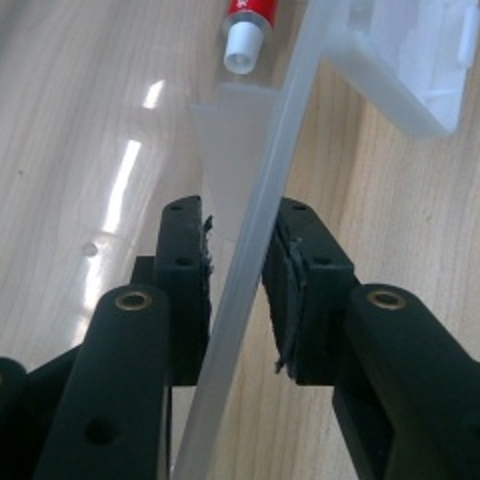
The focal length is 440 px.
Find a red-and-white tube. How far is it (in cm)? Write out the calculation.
Position in the image: (241, 53)
Opposite edges: (229, 37), (271, 37)
Apparent size = 271 - 229 = 42 px
Actual size ≈ 1.8 cm
Distance = focal length · actual size / apparent size = 440 · 1.8 / 42 = 18.9 cm
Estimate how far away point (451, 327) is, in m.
0.15
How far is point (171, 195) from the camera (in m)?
0.18
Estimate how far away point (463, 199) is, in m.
0.17
